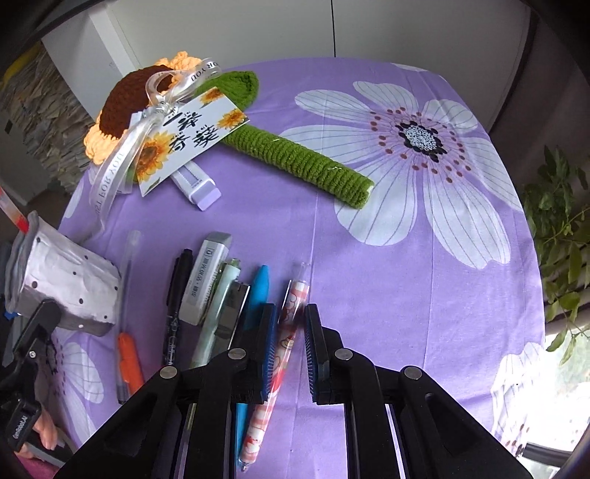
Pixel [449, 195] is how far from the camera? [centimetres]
Pixel [449, 195] sits about 14.8 centimetres away.
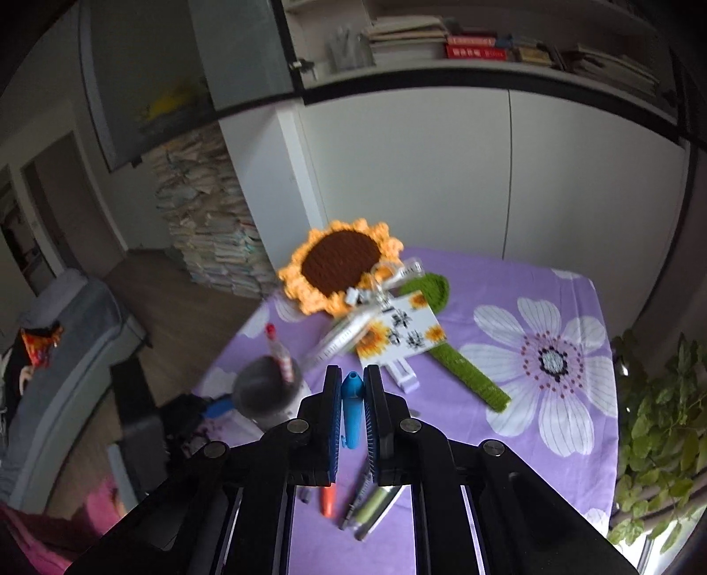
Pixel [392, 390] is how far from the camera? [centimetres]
Pixel [392, 390] sits about 31.4 centimetres away.
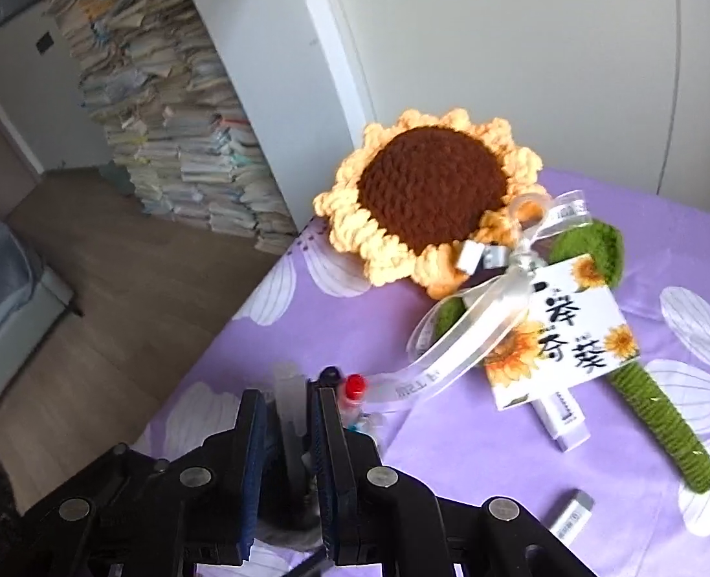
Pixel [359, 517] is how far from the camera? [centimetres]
Pixel [359, 517] sits about 7.2 centimetres away.
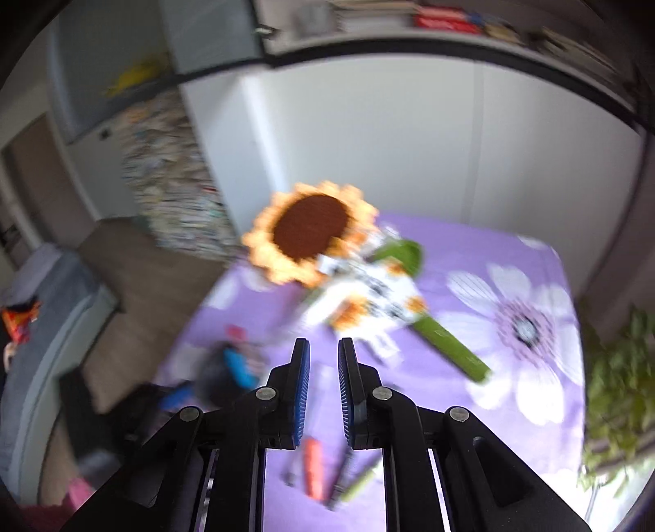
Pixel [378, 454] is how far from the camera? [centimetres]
Pixel [378, 454] sits about 20.9 centimetres away.
